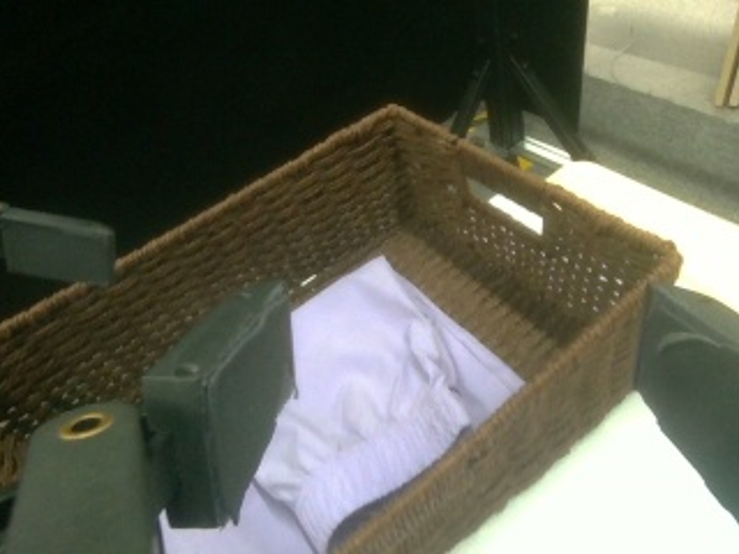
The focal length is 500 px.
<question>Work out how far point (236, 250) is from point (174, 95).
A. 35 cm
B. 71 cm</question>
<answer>B</answer>
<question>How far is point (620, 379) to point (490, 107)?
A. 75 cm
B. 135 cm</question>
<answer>B</answer>
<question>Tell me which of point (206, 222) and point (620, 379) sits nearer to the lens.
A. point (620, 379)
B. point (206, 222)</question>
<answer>A</answer>
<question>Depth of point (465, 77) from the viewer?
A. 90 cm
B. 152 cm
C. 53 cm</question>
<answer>B</answer>
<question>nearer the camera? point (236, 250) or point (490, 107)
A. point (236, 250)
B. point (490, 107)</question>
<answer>A</answer>
